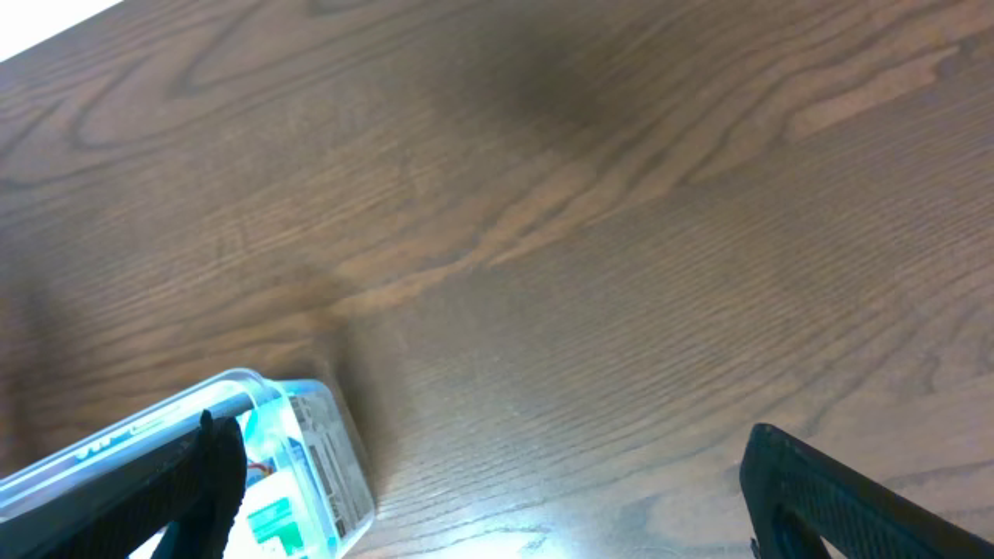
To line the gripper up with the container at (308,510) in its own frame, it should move 11 cm to the left and 18 cm down.
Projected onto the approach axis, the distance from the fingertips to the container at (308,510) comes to 14 cm.
